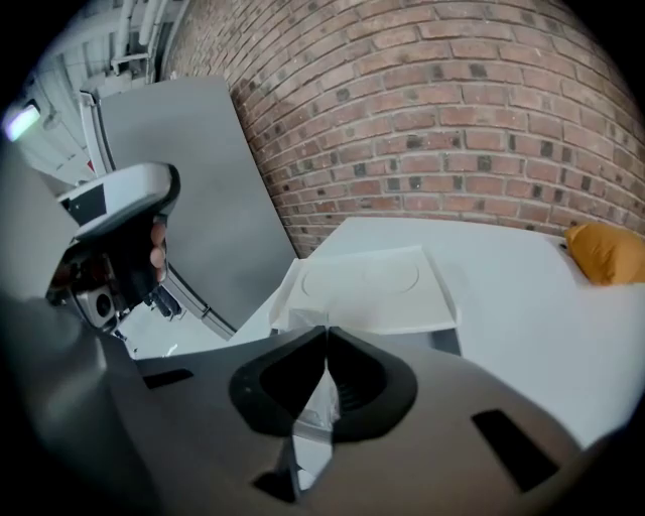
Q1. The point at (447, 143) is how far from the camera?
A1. The depth is 27.1 centimetres.

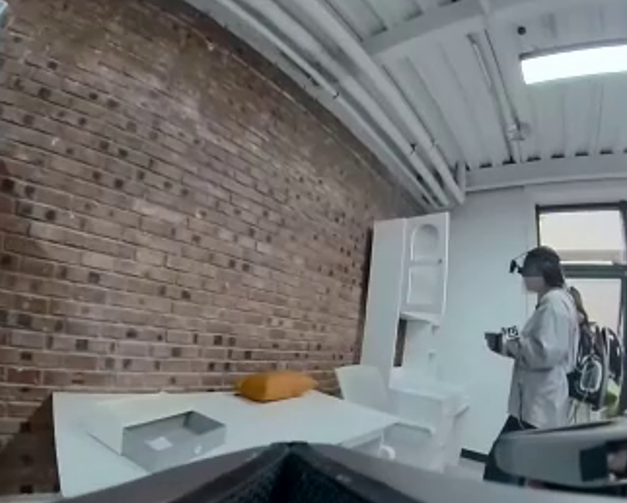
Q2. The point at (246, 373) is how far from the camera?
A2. The depth is 128.6 centimetres.

